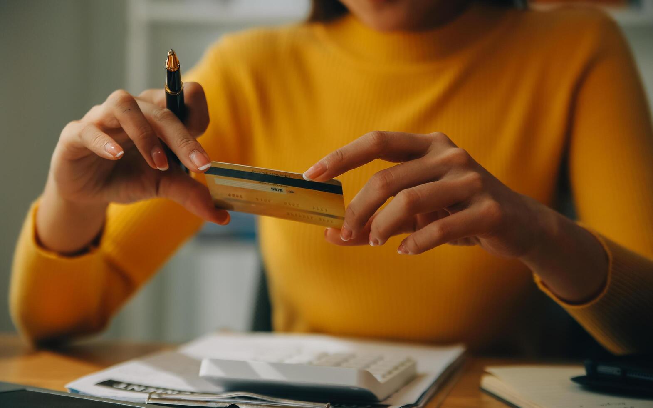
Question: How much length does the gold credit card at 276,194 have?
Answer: About 8.2 cm

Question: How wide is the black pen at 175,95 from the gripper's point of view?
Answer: About 1.0 cm

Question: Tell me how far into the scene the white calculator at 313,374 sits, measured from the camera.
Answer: About 48.1 cm

